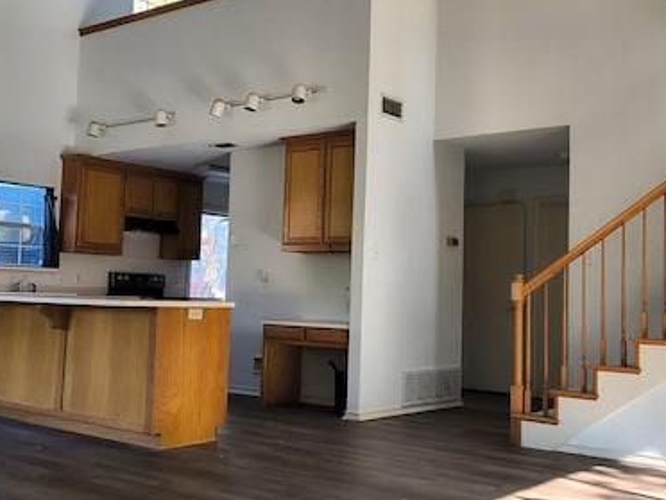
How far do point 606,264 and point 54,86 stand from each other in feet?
19.7

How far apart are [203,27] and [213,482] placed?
5.02 metres

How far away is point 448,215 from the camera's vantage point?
24.0 feet

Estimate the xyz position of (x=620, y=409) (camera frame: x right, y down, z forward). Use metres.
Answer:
(1.75, 0.97, 4.82)

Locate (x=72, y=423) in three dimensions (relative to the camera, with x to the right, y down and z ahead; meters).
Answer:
(-1.73, 1.15, 5.34)

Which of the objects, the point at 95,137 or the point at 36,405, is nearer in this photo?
the point at 36,405

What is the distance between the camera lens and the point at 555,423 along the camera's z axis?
16.6 feet

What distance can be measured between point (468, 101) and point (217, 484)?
4.21 m

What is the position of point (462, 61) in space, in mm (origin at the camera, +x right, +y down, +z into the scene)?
(1156, -1672, 6953)

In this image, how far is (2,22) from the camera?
318 inches

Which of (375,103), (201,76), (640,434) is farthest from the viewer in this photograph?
(201,76)

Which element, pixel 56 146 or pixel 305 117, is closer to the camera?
pixel 305 117

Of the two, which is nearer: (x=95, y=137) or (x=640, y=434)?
(x=640, y=434)

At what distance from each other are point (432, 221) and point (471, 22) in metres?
1.80

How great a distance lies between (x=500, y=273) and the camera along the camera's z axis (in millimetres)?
8414

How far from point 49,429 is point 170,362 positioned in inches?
48.3

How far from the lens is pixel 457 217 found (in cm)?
746

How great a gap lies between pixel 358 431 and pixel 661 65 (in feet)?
11.7

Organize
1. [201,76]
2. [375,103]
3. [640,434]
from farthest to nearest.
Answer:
[201,76] → [375,103] → [640,434]

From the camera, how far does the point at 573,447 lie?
4.98m

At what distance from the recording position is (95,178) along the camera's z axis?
28.3 ft

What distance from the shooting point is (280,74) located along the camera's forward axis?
7.05 meters

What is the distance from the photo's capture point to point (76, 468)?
14.1 feet
